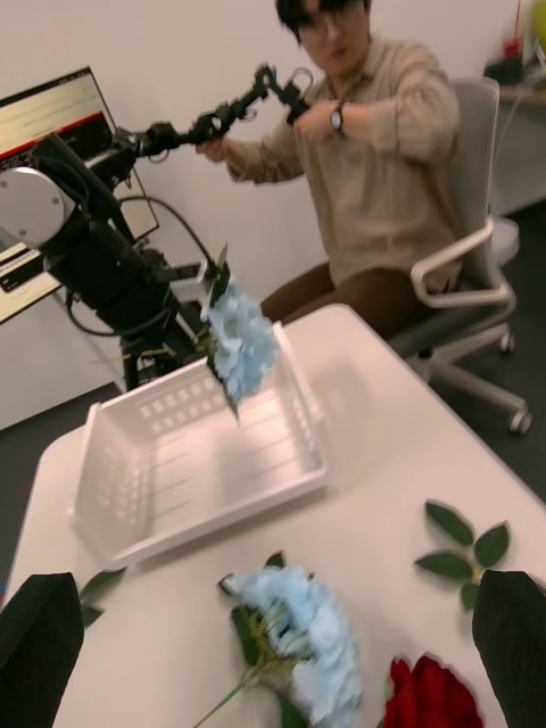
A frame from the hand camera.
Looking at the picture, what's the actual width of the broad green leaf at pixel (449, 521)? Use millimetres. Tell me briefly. The broad green leaf at pixel (449, 521) measures 27 mm across.
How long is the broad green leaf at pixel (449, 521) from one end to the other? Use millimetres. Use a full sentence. Measured along its longest side, the broad green leaf at pixel (449, 521) is about 68 mm.
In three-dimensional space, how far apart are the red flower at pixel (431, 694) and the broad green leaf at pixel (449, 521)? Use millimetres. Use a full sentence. The red flower at pixel (431, 694) and the broad green leaf at pixel (449, 521) are 198 mm apart.
